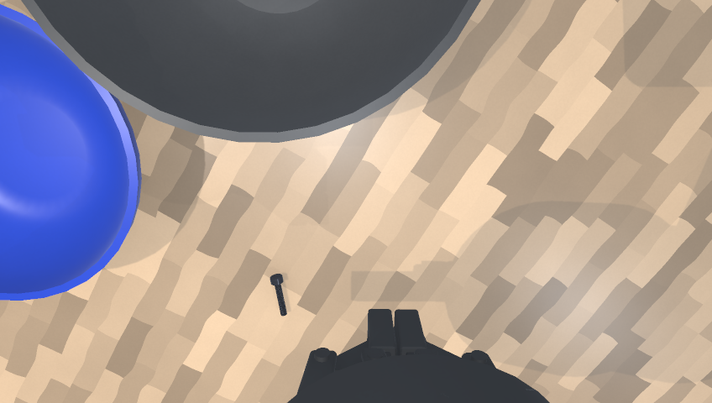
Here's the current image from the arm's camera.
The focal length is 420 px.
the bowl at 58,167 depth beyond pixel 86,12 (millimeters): 45
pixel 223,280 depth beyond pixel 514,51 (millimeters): 26
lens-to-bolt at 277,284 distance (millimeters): 186
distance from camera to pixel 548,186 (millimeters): 181
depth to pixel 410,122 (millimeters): 172
